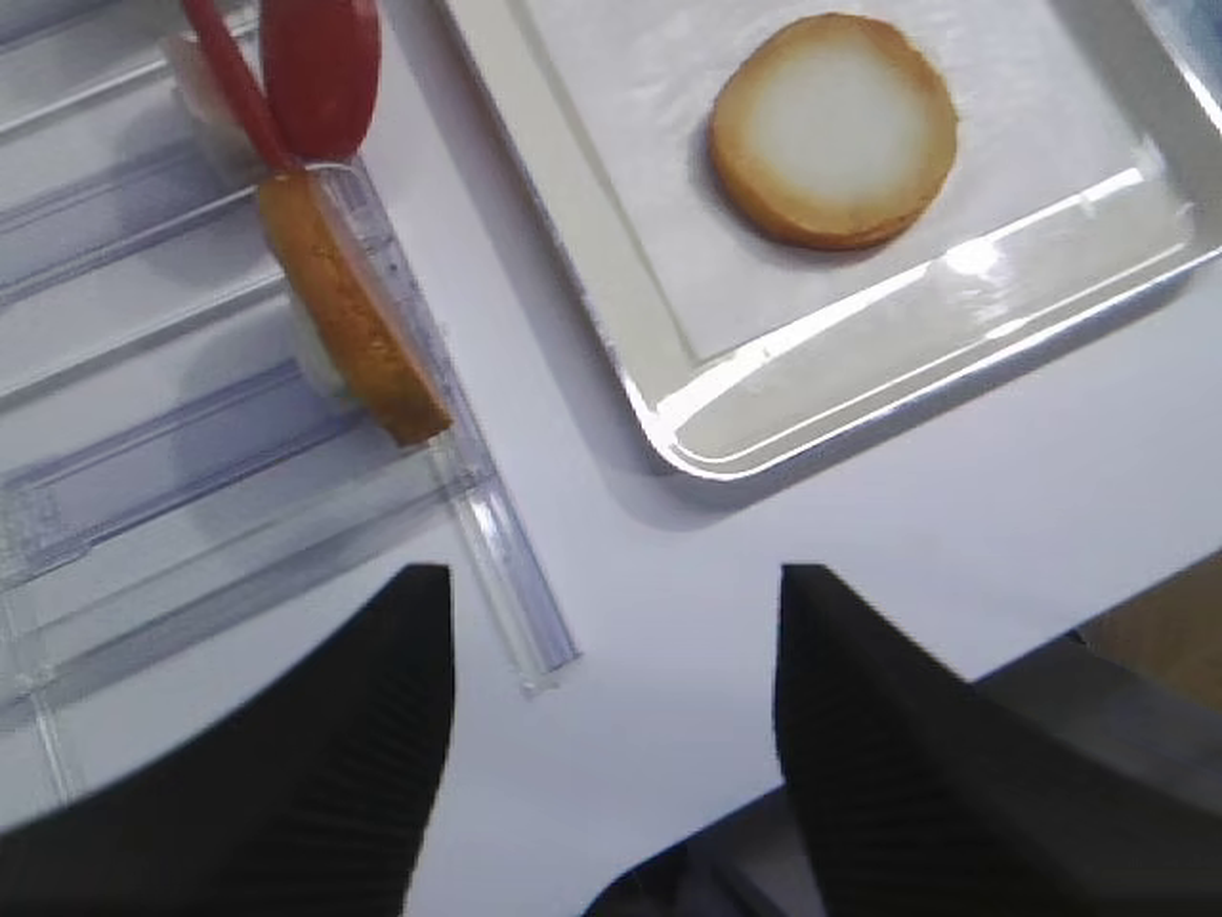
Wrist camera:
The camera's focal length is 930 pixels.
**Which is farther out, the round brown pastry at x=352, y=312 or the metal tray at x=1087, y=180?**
The metal tray

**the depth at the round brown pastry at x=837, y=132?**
~36.6 cm

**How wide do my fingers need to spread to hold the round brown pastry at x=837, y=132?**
~9.5 cm

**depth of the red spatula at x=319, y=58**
~33.0 cm

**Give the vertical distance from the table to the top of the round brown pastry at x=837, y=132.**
~2.0 cm

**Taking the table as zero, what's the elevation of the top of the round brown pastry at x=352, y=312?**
~10.2 cm

